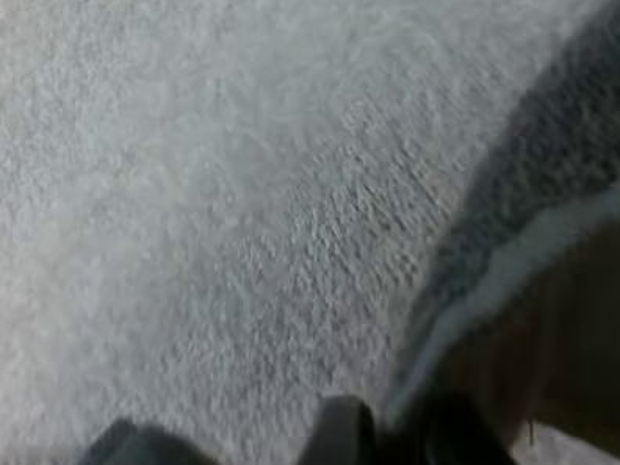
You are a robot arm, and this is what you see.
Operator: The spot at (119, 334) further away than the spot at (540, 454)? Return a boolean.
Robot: true
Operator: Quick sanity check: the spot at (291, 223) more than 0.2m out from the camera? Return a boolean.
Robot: true
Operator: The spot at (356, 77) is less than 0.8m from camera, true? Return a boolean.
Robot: true
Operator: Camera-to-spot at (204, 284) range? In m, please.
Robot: around 0.346m
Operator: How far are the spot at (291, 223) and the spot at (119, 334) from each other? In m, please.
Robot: around 0.082m
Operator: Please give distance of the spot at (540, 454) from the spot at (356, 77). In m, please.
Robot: around 0.137m
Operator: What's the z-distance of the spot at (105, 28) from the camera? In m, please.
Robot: around 0.360m
